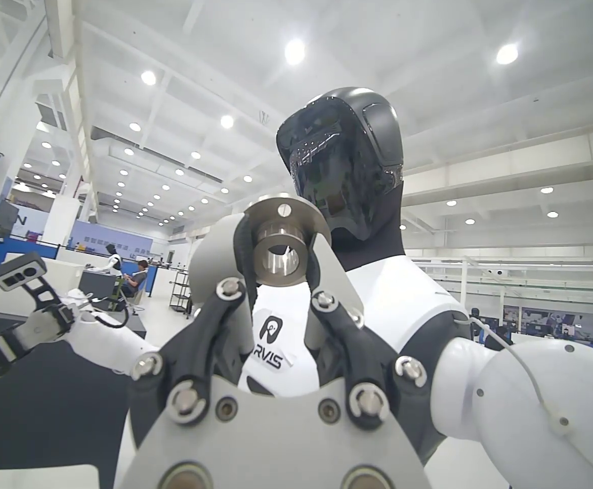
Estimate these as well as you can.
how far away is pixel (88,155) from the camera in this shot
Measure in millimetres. 5930 millimetres
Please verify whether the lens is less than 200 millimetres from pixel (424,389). yes
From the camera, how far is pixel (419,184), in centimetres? 529.8 centimetres
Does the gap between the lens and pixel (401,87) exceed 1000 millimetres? yes
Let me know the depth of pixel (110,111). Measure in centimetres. 491.5 centimetres
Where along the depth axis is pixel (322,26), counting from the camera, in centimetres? 304.5 centimetres
